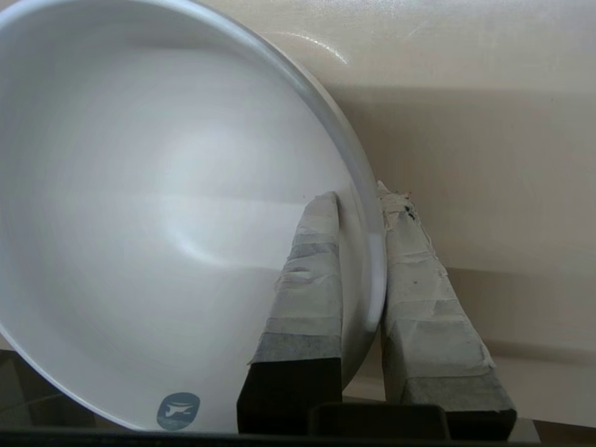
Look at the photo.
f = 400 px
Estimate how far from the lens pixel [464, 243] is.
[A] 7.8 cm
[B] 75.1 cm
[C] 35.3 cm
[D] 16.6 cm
D
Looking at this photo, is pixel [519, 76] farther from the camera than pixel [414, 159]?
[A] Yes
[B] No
B
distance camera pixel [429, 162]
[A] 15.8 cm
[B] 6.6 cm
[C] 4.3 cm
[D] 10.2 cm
A
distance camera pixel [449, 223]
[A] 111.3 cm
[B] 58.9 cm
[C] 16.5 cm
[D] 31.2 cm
C
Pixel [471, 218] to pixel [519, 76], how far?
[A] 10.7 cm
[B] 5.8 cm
B
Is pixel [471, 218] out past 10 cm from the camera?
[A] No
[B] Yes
B
